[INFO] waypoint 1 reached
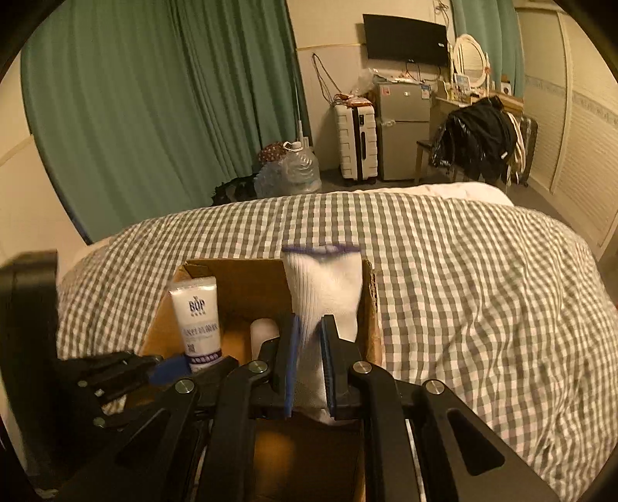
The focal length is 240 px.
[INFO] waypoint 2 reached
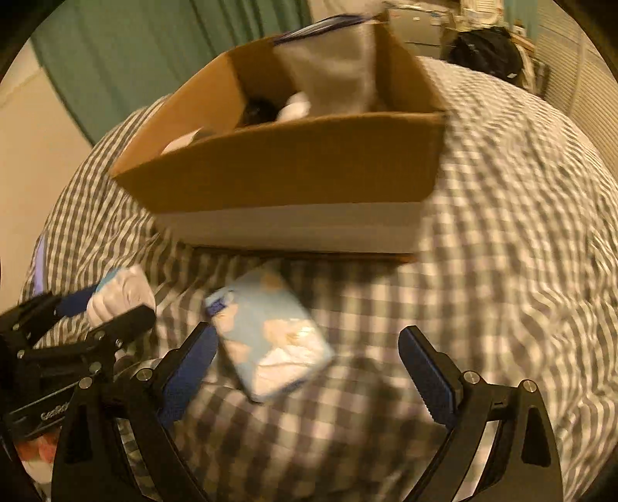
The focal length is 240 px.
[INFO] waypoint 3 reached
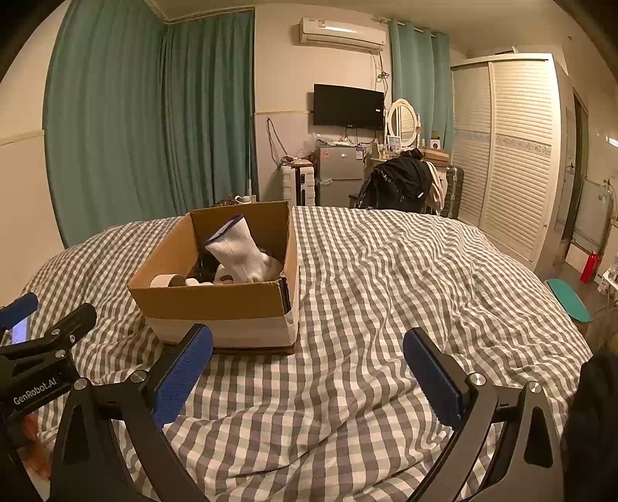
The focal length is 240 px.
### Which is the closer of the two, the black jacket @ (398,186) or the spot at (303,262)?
The spot at (303,262).

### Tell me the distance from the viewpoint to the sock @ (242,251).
0.290 metres.

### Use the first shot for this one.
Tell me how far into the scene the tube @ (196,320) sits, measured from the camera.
0.138 metres.

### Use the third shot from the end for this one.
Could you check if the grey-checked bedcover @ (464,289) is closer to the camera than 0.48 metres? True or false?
True.

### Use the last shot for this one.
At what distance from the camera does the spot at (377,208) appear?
1.418 metres.

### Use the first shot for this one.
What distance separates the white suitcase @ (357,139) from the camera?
1.500 metres.

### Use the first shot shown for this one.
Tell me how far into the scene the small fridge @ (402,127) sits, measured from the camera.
1.444 metres.

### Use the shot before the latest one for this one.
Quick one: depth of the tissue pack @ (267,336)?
0.123 metres.

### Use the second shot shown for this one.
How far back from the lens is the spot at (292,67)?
0.111 metres.

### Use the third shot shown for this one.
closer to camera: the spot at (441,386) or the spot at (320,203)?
The spot at (441,386).

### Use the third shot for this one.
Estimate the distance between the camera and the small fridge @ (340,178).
1.961 metres.

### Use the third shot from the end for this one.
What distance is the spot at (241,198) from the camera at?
1.879 metres.

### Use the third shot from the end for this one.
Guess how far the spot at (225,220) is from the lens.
0.411 metres.

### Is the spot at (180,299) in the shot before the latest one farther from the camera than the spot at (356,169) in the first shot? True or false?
False.

